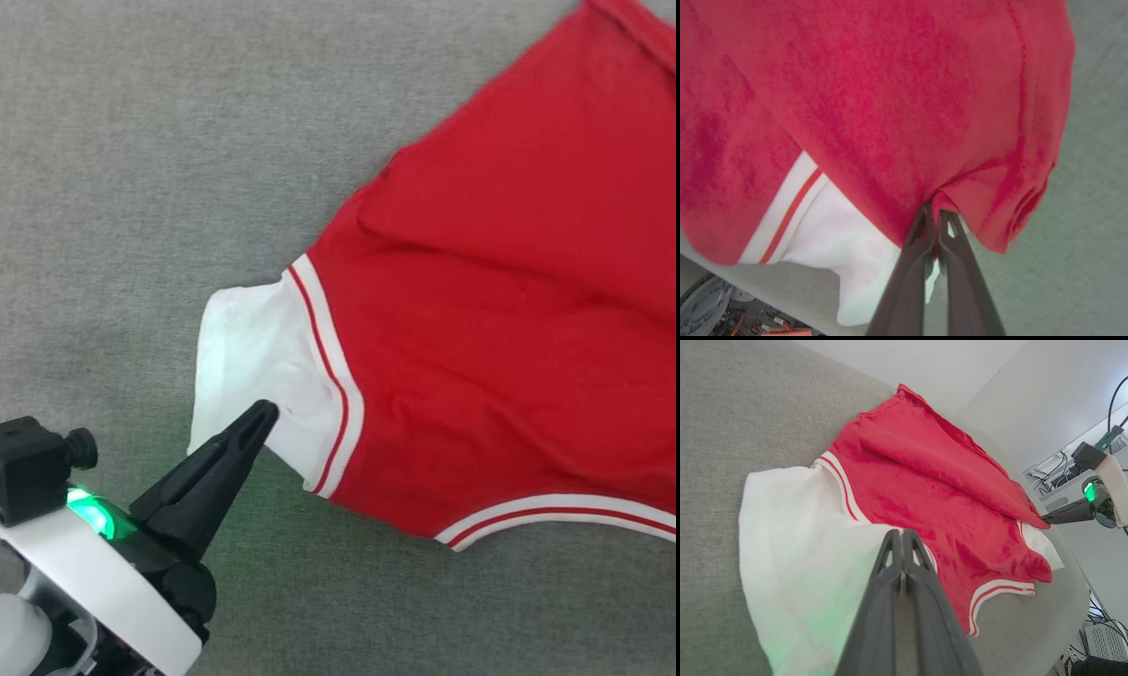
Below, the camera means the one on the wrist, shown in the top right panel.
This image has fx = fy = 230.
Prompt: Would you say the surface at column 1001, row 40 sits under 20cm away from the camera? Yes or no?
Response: Yes.

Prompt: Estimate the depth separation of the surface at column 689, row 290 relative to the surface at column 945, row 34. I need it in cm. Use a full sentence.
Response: The range offset of the surface at column 689, row 290 beyond the surface at column 945, row 34 is 24.7cm.

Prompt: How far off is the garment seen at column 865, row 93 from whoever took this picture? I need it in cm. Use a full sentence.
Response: The garment seen at column 865, row 93 appears at a camera distance of 10.8cm.

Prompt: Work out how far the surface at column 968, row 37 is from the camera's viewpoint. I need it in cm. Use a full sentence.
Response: The surface at column 968, row 37 sits 9.1cm from the camera.

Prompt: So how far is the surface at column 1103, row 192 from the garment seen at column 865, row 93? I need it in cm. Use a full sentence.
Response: From the surface at column 1103, row 192 to the garment seen at column 865, row 93 it is 13.1cm.

